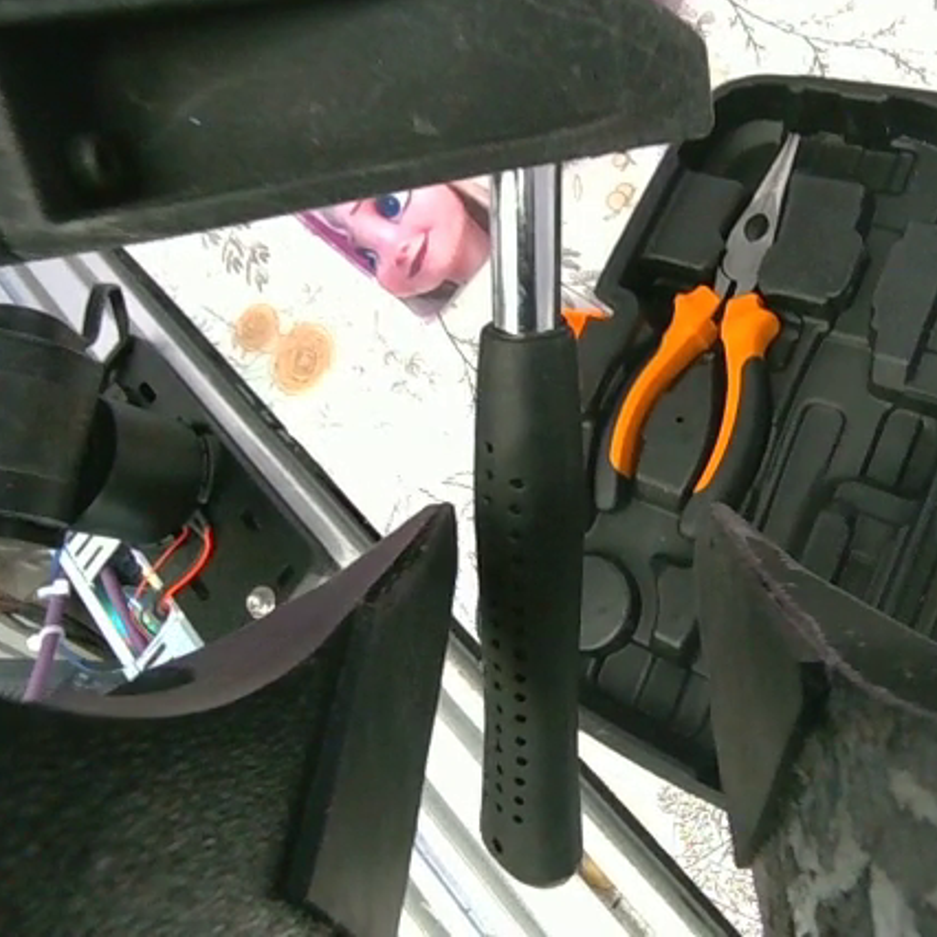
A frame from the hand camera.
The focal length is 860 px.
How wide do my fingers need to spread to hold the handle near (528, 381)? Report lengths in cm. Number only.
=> 1.6
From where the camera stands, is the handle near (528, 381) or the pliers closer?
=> handle
